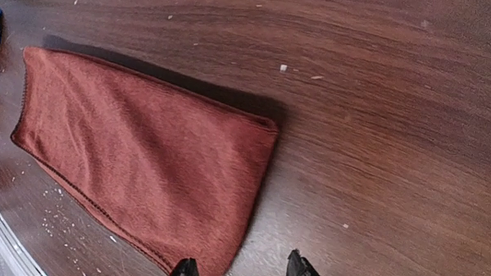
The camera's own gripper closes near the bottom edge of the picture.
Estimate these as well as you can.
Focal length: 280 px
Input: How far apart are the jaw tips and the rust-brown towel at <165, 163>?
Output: 13.1 centimetres.
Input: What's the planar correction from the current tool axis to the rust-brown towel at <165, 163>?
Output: 5.8 centimetres to the left; 2.5 centimetres down.
